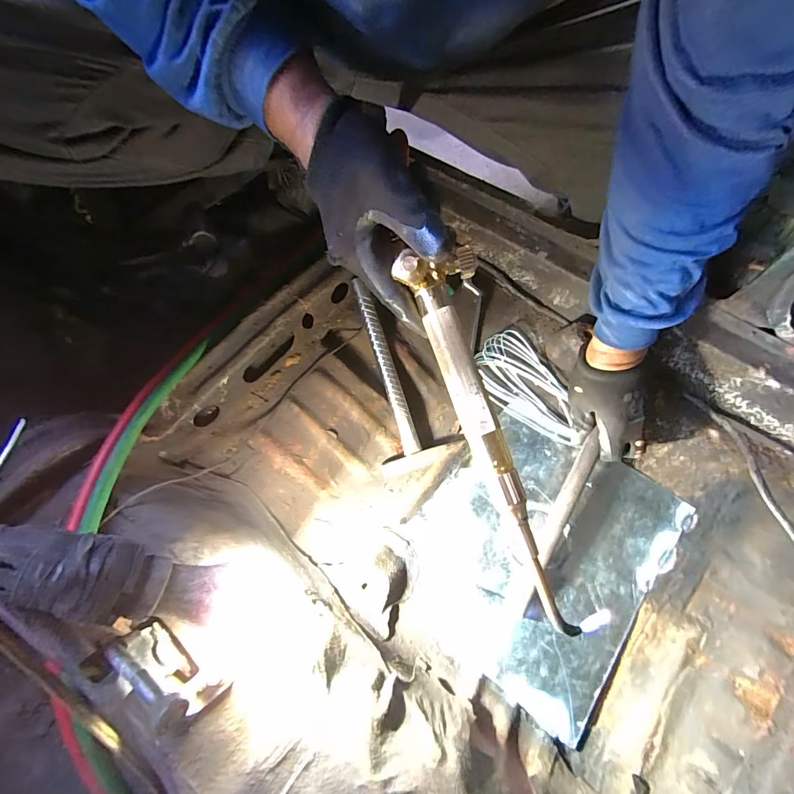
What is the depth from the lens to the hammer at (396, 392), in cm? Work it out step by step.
Edge pixels: (352, 279), (454, 452)
True span across the view ~ 28.0 cm
Apparent span = sqrt((454 - 352)**2 + (452 - 279)**2) = 201 px
Focal length ~ 390 px
Distance from the camera = focal length * true span / apparent span = 390 * 28.0 / 201 = 54.3 cm
